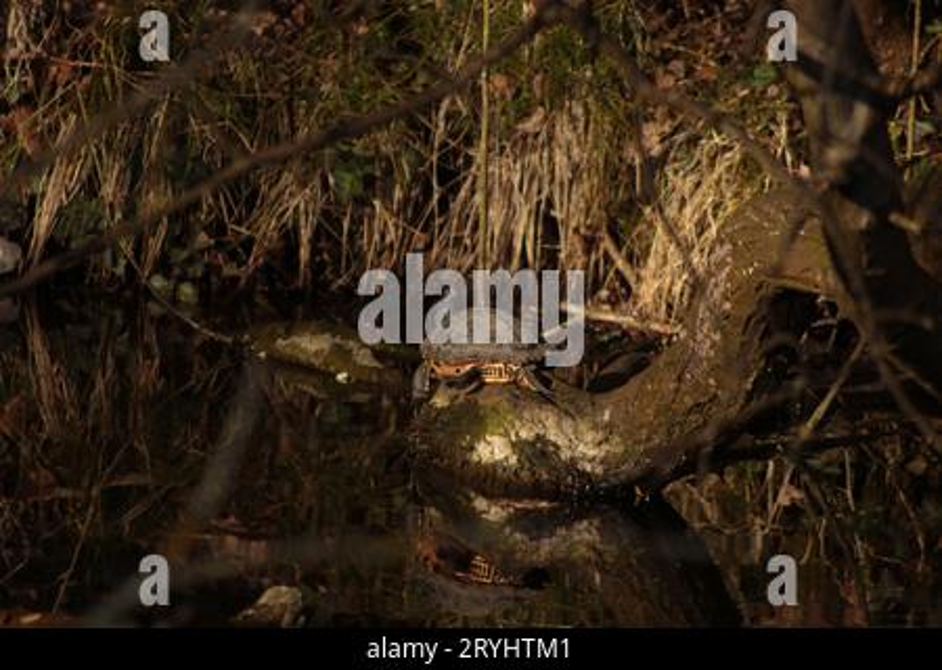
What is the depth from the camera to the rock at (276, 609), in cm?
366.6
